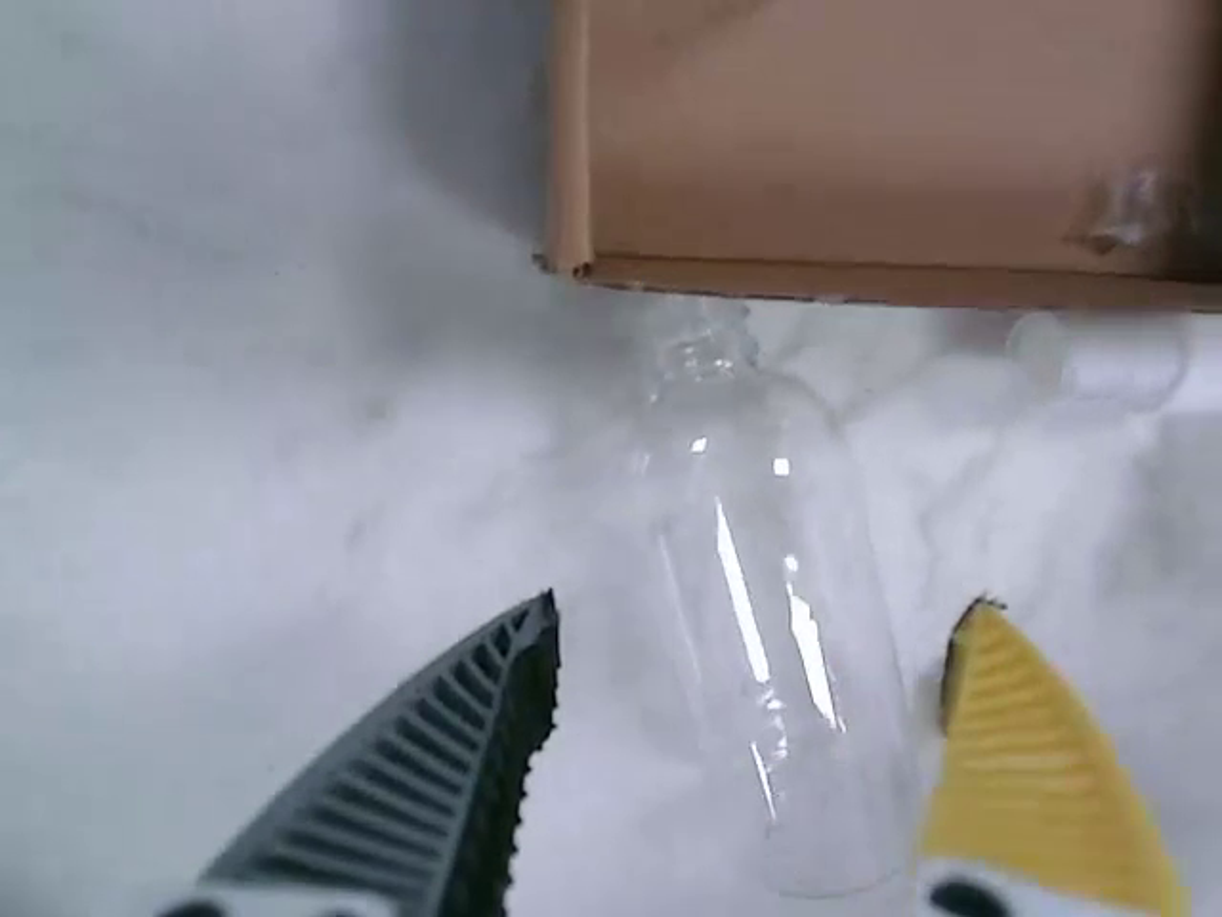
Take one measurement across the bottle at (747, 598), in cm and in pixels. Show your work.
True span ≈ 4.4 cm
Opposite edges: (677, 613), (875, 572)
Span in pixels = √((875 − 677)² + (613 − 572)²) = 202 px
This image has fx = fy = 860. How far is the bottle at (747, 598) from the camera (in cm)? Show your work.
Distance from the camera = focal length × true span ÷ span in pixels = 860 × 4.4 ÷ 202 = 18.7 cm
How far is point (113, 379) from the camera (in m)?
0.166
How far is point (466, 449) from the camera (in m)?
0.174
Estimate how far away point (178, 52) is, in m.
0.153
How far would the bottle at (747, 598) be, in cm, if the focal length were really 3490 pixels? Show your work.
Distance from the camera = focal length × true span ÷ span in pixels = 3490 × 4.4 ÷ 202 = 76.0 cm
